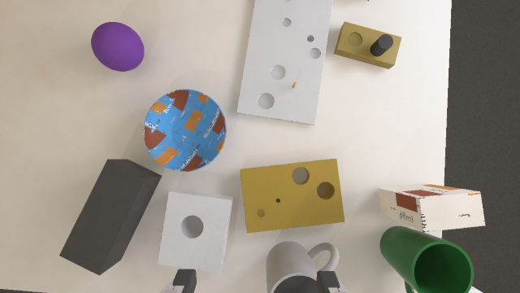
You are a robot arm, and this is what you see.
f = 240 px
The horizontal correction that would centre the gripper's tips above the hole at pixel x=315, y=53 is 9 in.
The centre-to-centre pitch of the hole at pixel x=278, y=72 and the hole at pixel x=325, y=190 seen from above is 8 in.
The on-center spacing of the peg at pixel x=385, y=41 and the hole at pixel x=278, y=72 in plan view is 6 in.
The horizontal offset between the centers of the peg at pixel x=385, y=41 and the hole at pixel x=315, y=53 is 4 in.
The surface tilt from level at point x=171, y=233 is 0 degrees.
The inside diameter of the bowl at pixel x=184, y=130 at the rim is 5 in.
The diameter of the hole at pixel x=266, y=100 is 1 in.
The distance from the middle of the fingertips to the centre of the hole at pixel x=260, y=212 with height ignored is 1 in.
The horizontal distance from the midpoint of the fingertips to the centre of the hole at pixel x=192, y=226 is 4 in.
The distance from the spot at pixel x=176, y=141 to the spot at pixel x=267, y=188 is 6 in.
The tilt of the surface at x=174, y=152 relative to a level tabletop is 32 degrees.
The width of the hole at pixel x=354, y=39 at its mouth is 1 in.
